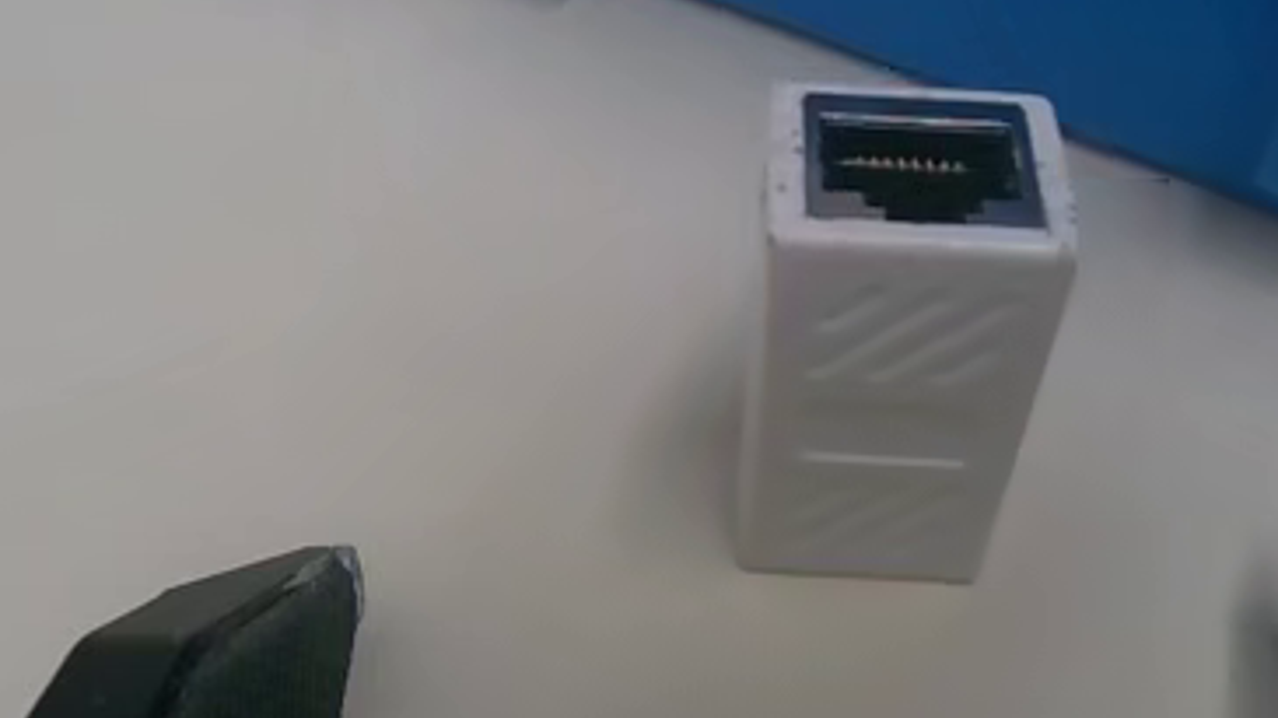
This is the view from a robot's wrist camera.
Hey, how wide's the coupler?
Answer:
2.0 cm
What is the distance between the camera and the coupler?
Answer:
9.3 cm
